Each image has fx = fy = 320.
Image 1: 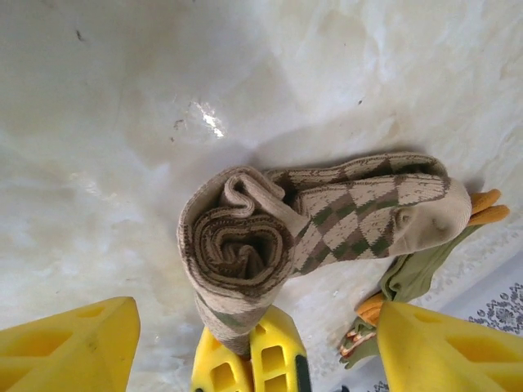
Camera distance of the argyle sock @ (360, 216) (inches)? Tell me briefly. 7.2in.
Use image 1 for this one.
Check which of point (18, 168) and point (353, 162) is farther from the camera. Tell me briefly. Point (353, 162), by depth.
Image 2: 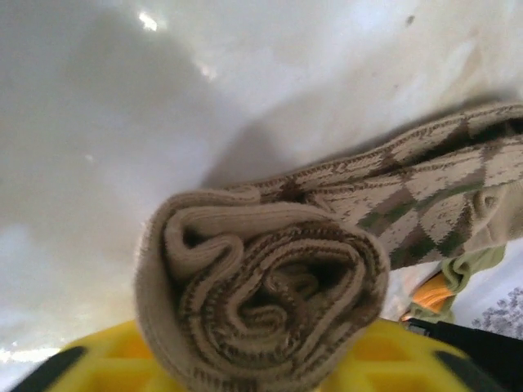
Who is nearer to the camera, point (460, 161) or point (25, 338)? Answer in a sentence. Point (25, 338) is nearer the lens.
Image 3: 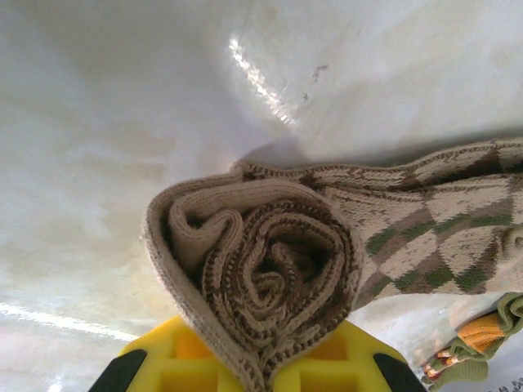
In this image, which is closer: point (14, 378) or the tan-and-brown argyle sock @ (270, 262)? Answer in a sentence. The tan-and-brown argyle sock @ (270, 262) is nearer.
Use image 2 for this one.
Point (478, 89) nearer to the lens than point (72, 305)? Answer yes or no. No.
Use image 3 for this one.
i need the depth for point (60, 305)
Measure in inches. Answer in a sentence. Point (60, 305) sits about 3.8in away.
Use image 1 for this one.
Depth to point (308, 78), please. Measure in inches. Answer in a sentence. It's about 4.6in away.
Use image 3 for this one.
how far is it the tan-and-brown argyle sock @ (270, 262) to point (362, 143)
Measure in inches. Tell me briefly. Roughly 1.6in.
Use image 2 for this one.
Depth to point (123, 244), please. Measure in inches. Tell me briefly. 2.7in or so.
